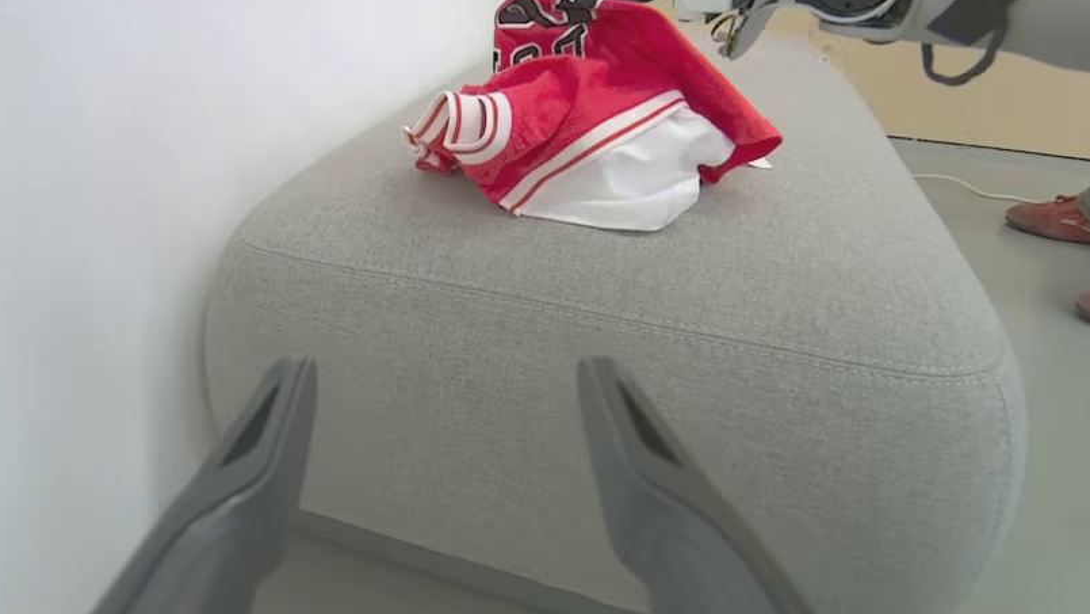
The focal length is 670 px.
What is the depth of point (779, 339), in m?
0.376
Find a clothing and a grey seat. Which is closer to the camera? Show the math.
Clothing: pixel (603, 122), depth ≈ 43.0 cm
Grey seat: pixel (795, 319), depth ≈ 38.0 cm
Depths: 38.0 < 43.0
Answer: grey seat
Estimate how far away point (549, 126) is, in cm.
42.6
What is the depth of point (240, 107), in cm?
57.4
